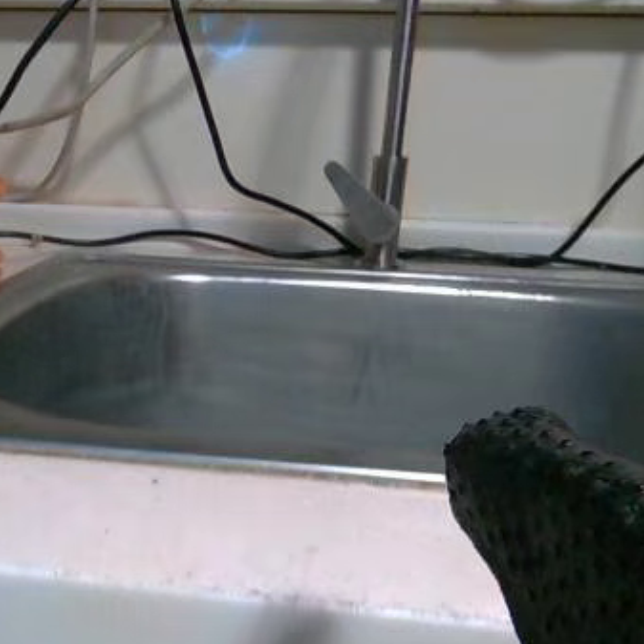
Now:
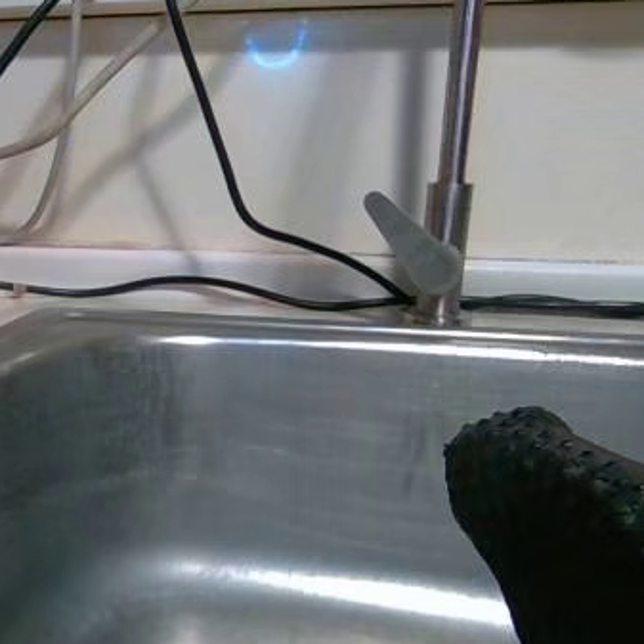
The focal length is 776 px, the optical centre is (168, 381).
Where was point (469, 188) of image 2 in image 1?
[405, 160]
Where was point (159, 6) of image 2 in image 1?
[162, 4]
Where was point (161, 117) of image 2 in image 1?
[157, 96]
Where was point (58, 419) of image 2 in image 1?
[84, 336]
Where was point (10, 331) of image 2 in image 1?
[42, 268]
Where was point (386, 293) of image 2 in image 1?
[339, 245]
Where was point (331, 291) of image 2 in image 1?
[295, 243]
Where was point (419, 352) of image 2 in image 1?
[365, 288]
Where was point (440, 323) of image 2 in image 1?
[381, 267]
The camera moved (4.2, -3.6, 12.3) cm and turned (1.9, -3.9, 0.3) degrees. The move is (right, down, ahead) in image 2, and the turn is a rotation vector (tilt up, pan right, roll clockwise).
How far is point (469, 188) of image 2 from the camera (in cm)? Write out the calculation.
Same point in image 1: (405, 160)
Lens distortion: small
Corrected for the turn = (405, 160) rotated by (-1.9, 3.9, -0.3) degrees = (461, 181)
Parallax in x = 461 − 469 = -8 px, too small to triangulate
Depth ≈ 47.8 cm
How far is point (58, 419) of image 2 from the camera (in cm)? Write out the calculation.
Same point in image 1: (84, 336)
Lens distortion: small
Corrected for the turn = (84, 336) rotated by (-1.9, 3.9, -0.3) degrees = (137, 362)
Parallax in x = 137 − 58 = 79 px
Pixels from centre = 137 − 168 = -31 px
Depth = (focal length × move right − pixels from centre × move ahead) / parallax = (776 × 4.2 − (-31) × 12.3) / 79 = (3259.2 − (-381.3)) / 79 = 3640.5 / 79 = 46.1 cm
